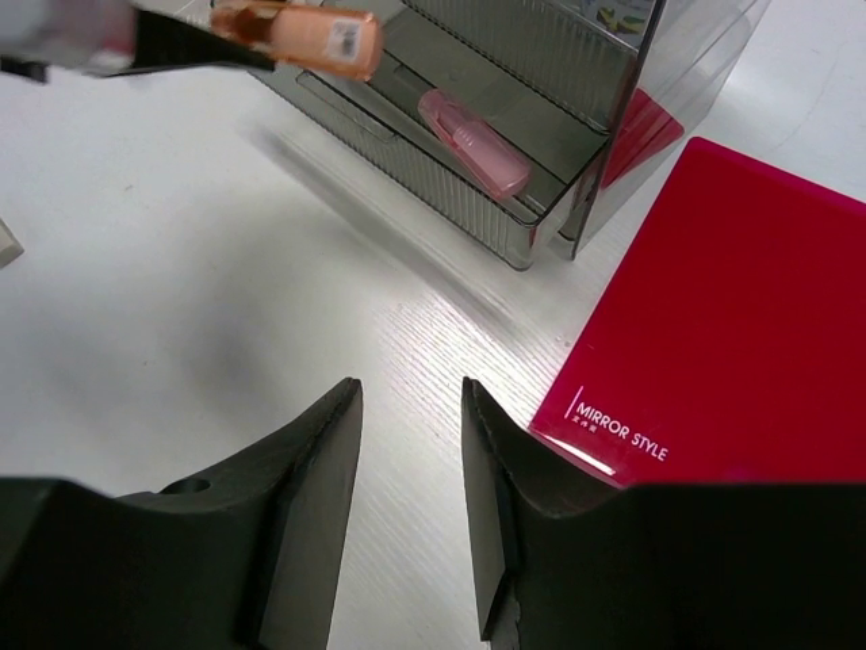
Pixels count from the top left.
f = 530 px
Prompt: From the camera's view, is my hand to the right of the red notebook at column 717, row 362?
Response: No.

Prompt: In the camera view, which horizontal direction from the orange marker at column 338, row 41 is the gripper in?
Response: Right.

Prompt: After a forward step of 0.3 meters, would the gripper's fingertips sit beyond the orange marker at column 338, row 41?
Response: Yes.

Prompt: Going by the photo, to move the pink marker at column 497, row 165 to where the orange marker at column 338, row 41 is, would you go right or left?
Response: Left.

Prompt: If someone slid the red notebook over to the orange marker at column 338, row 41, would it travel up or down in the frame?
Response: Up.

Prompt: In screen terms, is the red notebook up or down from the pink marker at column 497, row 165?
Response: Down.

